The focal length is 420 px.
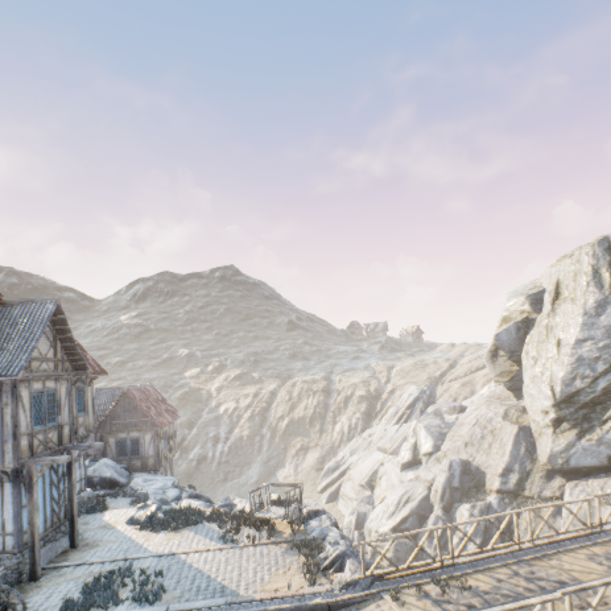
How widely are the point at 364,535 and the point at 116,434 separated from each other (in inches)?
879

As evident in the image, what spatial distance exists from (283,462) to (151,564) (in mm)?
40192

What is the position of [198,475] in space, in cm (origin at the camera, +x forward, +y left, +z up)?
(5055, 1338, -2156)

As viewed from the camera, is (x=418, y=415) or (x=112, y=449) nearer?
(x=112, y=449)

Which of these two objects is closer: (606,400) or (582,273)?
(606,400)

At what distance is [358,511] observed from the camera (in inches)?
1466

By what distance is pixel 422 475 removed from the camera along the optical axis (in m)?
35.5

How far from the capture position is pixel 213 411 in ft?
213

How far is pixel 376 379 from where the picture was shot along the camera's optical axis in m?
72.9

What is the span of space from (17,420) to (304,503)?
12137 mm

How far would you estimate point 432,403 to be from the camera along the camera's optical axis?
4501cm

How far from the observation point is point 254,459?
5354 cm

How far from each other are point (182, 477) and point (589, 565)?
4678cm

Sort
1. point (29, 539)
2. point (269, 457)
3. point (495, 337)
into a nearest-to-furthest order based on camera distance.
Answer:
point (29, 539) < point (495, 337) < point (269, 457)

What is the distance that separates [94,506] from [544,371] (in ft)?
93.4

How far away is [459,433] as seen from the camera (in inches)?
1425

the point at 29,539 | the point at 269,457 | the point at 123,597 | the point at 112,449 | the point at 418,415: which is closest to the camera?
the point at 123,597

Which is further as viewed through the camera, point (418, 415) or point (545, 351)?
point (418, 415)

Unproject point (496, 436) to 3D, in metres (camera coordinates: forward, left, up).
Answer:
(32.84, -14.97, -10.49)

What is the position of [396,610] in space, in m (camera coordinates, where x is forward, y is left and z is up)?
(10.52, -2.39, -8.08)

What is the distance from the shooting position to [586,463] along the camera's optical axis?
24.8 meters

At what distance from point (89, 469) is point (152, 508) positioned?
27.9 feet

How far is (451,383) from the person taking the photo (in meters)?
59.7
